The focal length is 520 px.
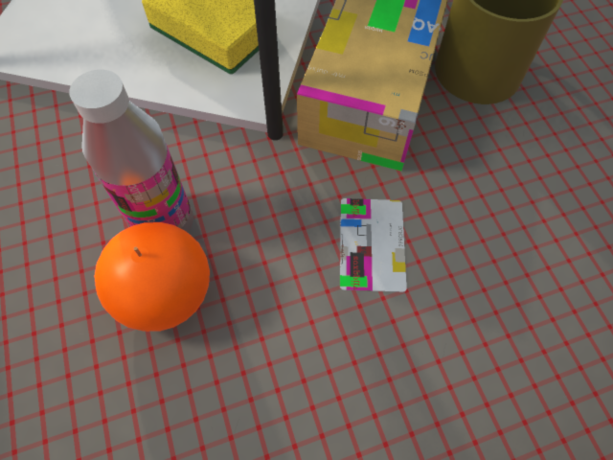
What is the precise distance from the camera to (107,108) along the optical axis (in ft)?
0.996

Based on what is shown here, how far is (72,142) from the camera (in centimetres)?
48.6

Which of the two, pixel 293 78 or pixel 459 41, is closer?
pixel 459 41

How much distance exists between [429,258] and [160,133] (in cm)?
23.3

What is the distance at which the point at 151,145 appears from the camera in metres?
0.341

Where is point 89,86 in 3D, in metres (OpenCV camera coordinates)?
(-0.126, -0.083, 0.308)

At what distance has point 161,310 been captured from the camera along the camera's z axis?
353 mm

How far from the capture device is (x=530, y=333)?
1.312 ft

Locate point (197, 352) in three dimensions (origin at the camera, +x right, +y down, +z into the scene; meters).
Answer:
(-0.082, 0.092, 0.394)

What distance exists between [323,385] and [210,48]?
32.5 centimetres

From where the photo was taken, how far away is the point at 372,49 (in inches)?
17.63

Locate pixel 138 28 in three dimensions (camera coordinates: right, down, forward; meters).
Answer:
(-0.172, -0.207, 0.539)

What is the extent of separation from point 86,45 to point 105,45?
0.019 metres

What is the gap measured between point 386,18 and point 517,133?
0.166 m

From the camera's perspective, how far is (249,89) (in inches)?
19.70

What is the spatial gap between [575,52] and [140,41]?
454 mm

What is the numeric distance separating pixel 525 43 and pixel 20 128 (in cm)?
46.3

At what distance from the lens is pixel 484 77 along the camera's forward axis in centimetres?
47.8

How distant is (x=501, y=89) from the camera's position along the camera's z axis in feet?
1.614
